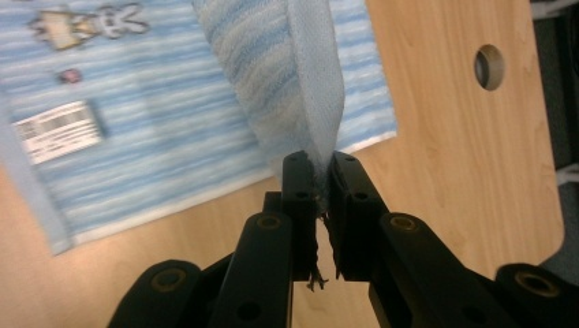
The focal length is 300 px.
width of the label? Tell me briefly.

The true width of the label is 1.1 inches.

